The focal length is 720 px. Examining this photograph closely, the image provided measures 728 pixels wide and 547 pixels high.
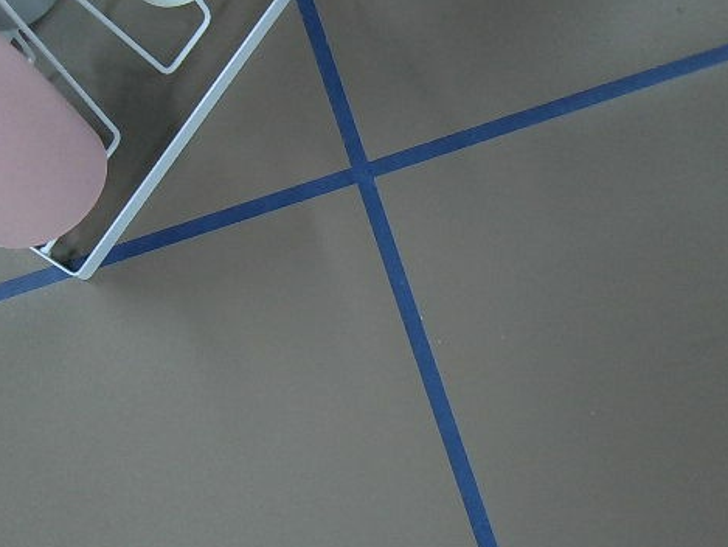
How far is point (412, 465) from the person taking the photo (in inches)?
15.48

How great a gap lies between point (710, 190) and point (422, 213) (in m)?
0.163

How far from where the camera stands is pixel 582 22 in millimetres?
431

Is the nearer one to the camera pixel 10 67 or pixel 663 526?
pixel 10 67

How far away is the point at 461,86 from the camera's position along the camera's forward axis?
0.428m

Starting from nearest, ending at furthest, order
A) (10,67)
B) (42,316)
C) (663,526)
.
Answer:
(10,67)
(663,526)
(42,316)

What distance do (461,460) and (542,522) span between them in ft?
0.178

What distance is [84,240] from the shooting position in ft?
1.381

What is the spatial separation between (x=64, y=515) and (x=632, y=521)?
313 mm

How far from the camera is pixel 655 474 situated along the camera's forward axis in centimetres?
38.6

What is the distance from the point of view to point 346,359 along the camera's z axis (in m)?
0.405

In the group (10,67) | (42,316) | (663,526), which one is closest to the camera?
(10,67)

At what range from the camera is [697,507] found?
382 mm

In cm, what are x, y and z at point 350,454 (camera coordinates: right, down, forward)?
(-0.8, 10.1, 39.6)

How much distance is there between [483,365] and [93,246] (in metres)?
0.234

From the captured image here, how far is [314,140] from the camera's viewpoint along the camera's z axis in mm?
427

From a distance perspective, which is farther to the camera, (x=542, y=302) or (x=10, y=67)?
(x=542, y=302)

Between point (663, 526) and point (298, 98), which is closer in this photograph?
point (663, 526)

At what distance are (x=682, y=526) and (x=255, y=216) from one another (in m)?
0.292

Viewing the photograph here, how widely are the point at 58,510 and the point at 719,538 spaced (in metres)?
0.363

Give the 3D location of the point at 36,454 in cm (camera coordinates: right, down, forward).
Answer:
(-18.6, 10.3, 40.4)

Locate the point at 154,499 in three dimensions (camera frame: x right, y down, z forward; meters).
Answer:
(-0.117, 0.126, 0.396)

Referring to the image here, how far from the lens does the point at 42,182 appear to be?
1.087ft
